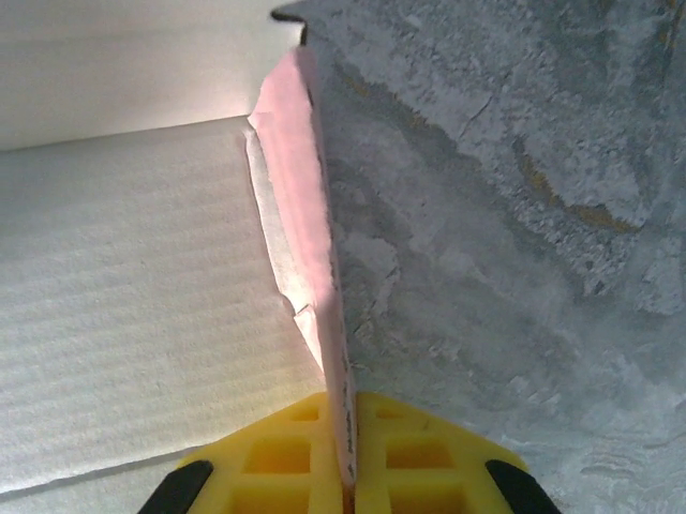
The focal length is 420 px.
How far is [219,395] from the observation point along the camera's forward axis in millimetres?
90

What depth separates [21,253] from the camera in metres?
0.08

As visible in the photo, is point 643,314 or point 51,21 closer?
point 51,21

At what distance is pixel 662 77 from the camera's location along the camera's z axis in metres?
0.09

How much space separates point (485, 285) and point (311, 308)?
40 mm

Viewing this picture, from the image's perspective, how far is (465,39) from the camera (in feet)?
0.28

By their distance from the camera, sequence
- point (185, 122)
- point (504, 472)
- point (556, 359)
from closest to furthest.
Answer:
point (504, 472)
point (185, 122)
point (556, 359)

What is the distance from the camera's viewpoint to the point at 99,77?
75 millimetres

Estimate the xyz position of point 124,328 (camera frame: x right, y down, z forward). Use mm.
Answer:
(-44, 14, 84)

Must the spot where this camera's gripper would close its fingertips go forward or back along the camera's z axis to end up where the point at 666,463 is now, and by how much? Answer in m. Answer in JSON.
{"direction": "forward", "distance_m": 0.024}

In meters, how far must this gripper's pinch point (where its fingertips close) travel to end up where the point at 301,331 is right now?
0.02

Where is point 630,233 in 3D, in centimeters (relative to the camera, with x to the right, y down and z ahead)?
(6.9, -0.6, 10.0)

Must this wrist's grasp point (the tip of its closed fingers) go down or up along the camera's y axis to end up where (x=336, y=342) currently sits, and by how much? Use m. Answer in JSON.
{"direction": "up", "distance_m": 0.021}

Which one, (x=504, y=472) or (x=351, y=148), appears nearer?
(x=504, y=472)

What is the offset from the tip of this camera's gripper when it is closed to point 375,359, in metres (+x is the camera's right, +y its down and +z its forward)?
(0.006, -0.012, 0.002)

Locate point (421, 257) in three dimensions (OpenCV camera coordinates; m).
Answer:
(0.017, 0.000, 0.092)

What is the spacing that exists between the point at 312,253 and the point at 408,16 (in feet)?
0.16

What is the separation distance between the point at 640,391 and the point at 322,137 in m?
0.11

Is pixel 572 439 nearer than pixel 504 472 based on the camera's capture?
No

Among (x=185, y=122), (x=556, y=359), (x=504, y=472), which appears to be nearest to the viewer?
(x=504, y=472)

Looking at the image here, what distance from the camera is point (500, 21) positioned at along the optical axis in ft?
0.28

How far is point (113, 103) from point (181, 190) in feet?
0.06

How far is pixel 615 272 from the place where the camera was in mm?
101

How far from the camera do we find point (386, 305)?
9.3 cm

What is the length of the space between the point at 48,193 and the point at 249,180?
0.04 m

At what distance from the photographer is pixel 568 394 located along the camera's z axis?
0.350ft
